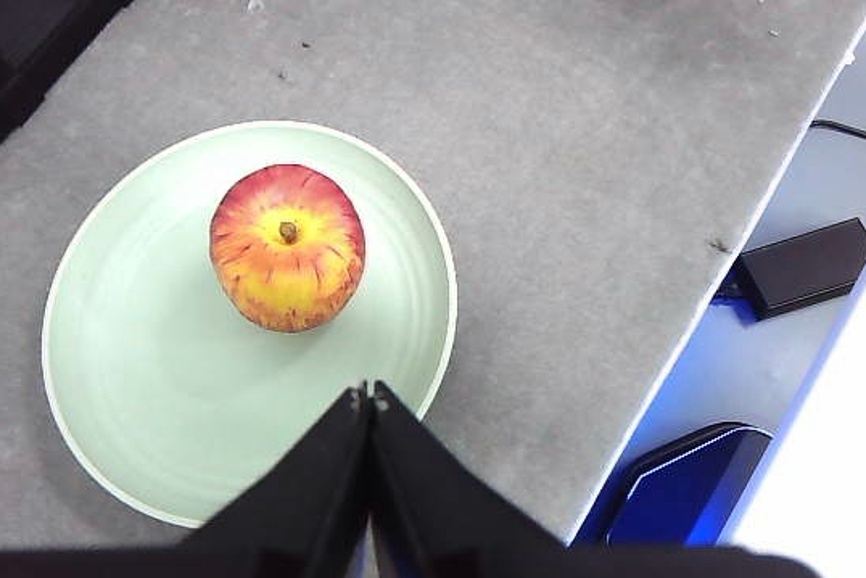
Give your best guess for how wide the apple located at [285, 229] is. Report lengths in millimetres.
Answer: That'd be about 64 mm.
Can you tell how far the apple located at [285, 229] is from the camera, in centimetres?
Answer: The apple located at [285, 229] sits about 29.9 cm away.
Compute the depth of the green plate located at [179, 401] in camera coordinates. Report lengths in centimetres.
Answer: 35.5 cm, roughly.
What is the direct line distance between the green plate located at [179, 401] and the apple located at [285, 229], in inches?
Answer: ~4.5 in
